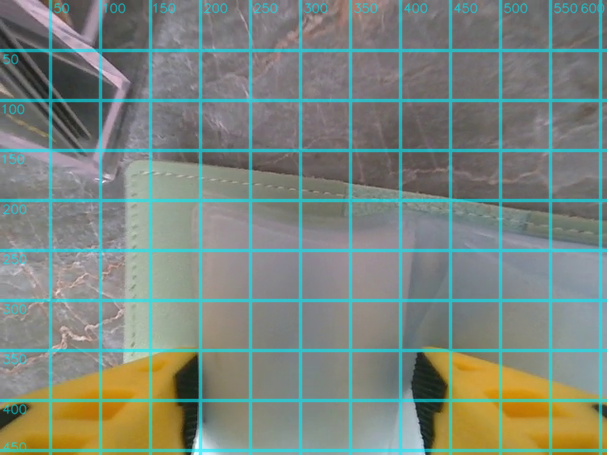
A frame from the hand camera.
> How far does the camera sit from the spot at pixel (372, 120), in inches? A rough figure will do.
The depth is 4 in.
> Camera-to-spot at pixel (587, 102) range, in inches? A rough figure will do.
It's 3 in away.
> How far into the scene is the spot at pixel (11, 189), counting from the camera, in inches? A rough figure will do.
That's 5 in.
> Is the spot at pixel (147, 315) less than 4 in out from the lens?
no
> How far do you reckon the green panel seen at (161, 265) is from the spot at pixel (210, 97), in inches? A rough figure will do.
Roughly 2 in in a straight line.
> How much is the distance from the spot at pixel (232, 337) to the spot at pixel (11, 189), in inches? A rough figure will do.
That's roughly 4 in.
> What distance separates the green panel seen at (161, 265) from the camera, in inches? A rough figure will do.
The depth is 5 in.
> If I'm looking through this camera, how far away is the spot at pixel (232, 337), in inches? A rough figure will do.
The spot at pixel (232, 337) sits about 4 in away.
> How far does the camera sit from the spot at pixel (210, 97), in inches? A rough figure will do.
Its depth is about 4 in.
